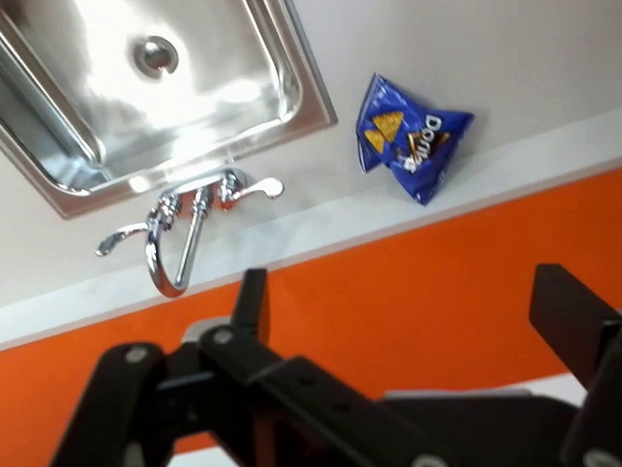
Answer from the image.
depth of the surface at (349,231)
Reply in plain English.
It's roughly 72.5 cm from the lens.
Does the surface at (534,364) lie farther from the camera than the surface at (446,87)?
no
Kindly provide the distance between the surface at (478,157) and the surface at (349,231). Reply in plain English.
I'd say 22.9 cm.
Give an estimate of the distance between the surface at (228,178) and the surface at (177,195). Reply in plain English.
It comes to 8.6 cm.
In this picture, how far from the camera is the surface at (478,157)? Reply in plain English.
Depth: 74.9 cm.
